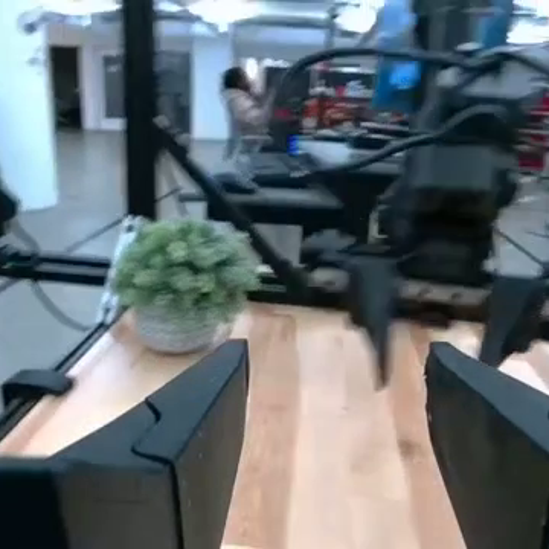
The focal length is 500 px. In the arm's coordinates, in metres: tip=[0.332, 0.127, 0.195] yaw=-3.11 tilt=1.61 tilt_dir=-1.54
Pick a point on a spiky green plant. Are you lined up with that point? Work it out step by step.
Spiky green plant: pixel (180, 273)
Spot straight below the gripper: below the picture
Error right in the picture ≈ -0.110 m
Error up in the picture ≈ 0.363 m
Picture right, in the arm's axes = (cos(yaw), sin(yaw)) = (cos(-3.11), sin(-3.11)) = (-1.000, -0.032)
Picture up, in the arm's axes = (-sin(yaw), cos(yaw)) = (0.032, -1.000)
Move = error right * picture right + error up * picture up = -0.110 * (-1.000, -0.032) + 0.363 * (0.032, -1.000) = (0.122, -0.359) m
New position = tip + move = (0.332, 0.127) + (0.122, -0.359) = (0.454, -0.232) m
Length of the move = sqrt(0.122^2 + (-0.359)^2) = 0.379 m
Lined up (within 0.02 m)? 0.379 >= 0.02, so no
